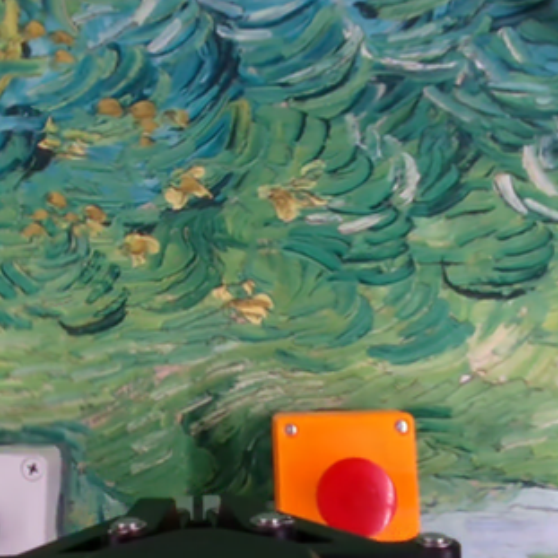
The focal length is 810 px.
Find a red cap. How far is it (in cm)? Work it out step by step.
Position in the image: (354, 487)
Opposite edges: (318, 484), (395, 506)
Span in pixels = √((395 − 318)² + (506 − 484)²) = 80 px
True span ≈ 3.9 cm
Depth = focal length × true span / span in pixels = 810 × 3.9 / 80 = 39.5 cm
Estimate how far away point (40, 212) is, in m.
0.496
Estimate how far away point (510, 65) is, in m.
0.503
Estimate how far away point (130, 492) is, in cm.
48.5
